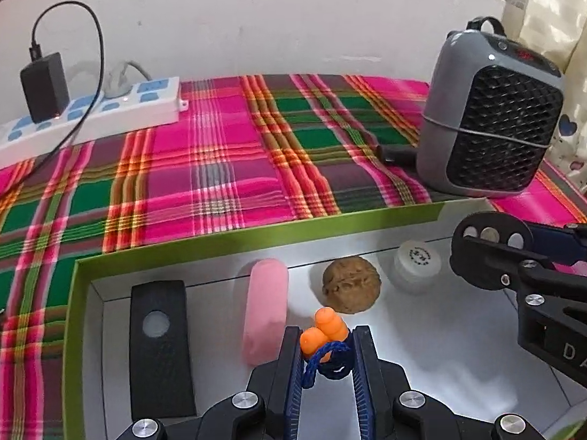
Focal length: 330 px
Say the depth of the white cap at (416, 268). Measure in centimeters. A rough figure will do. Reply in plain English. About 17 cm.
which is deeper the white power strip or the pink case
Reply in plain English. The white power strip.
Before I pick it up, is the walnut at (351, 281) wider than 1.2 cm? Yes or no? Yes
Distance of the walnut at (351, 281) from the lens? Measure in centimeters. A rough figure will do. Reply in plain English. Close to 15 cm.
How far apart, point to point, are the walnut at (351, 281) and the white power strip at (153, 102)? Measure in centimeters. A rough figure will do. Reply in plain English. About 25 cm.
